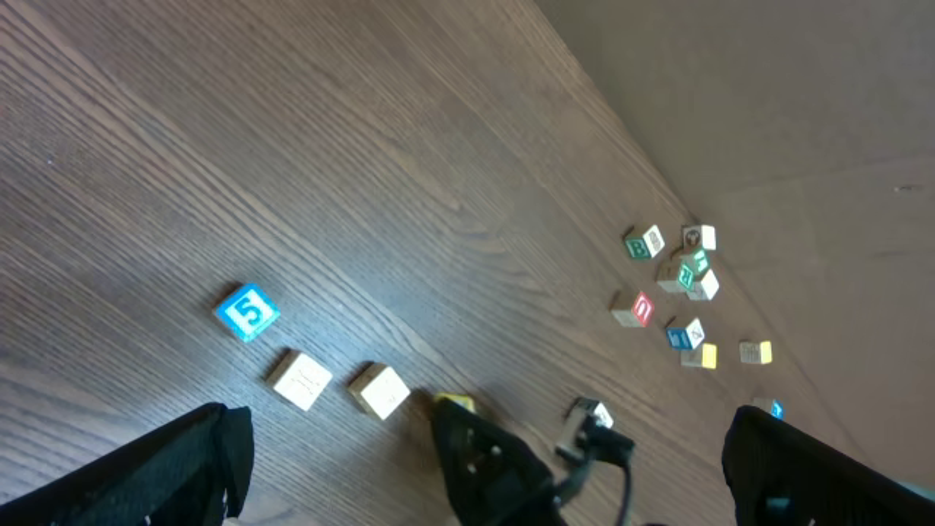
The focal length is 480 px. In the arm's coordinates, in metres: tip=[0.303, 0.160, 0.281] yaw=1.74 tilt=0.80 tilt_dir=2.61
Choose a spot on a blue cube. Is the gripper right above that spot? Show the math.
Blue cube: pixel (244, 311)
Spot straight below the gripper: (240, 350)
Gap right in the picture: about -0.004 m
Gap up in the picture: about 0.027 m
Picture right, in the arm's axes = (cos(yaw), sin(yaw)) = (cos(1.74), sin(1.74)) = (-0.168, 0.986)
Picture up, in the arm's axes = (-sin(yaw), cos(yaw)) = (-0.986, -0.168)
Move = gap right * picture right + gap up * picture up = -0.004 * (-0.168, 0.986) + 0.027 * (-0.986, -0.168) = (-0.026, -0.008) m
Target = tip + move = (0.303, 0.160) + (-0.026, -0.008) = (0.277, 0.152) m
Length of the move = sqrt((-0.026)^2 + (-0.008)^2) = 0.027 m
Lined up (within 0.02 m)? 0.027 >= 0.02, so no
